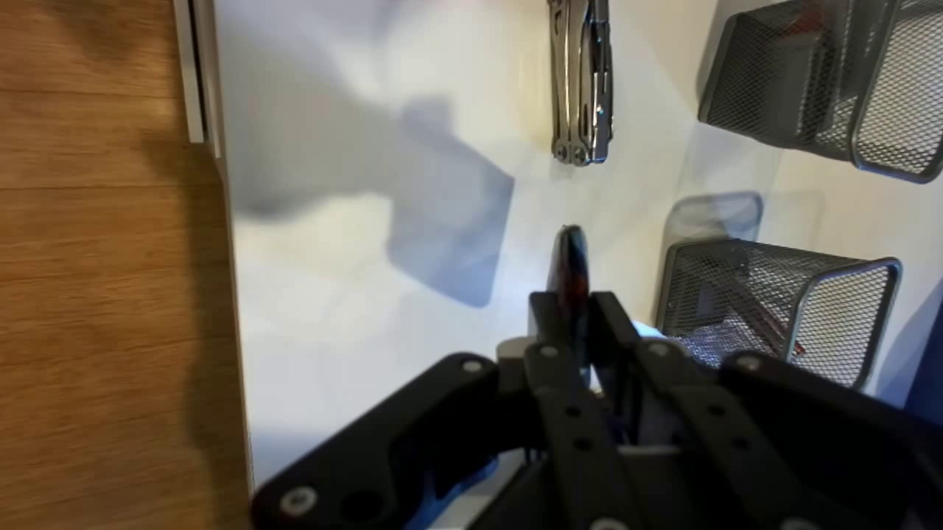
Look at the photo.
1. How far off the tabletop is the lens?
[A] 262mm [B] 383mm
A
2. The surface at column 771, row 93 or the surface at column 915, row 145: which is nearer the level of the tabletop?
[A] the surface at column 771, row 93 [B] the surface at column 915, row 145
A
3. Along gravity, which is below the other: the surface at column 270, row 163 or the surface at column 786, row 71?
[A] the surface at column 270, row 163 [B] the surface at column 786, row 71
A
